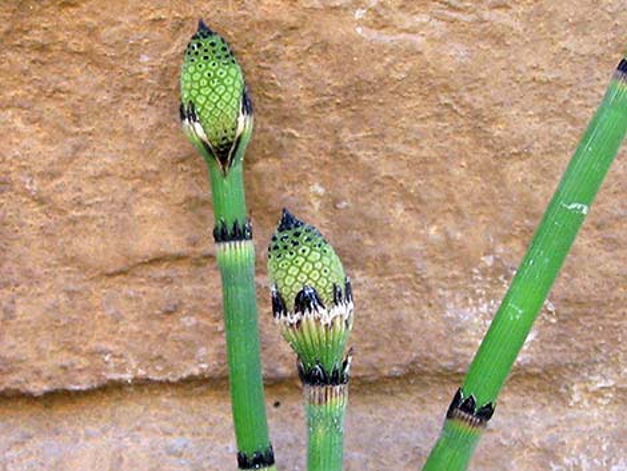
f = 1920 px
Prompt: What's the distance to the spot at column 279, row 178 from the camera position?
Response: 324 millimetres

Prompt: Camera distance of the plant stem joint at column 326, row 375?
Response: 284 millimetres

Prompt: I wonder if the horsetail cone at column 311, row 299 is further away from the camera than the spot at column 148, row 138.
Response: no

Prompt: Looking at this photo, what's the depth of the spot at column 610, row 391?
Response: 335 millimetres

Prompt: depth from camera for the spot at column 343, row 187
Response: 325 millimetres

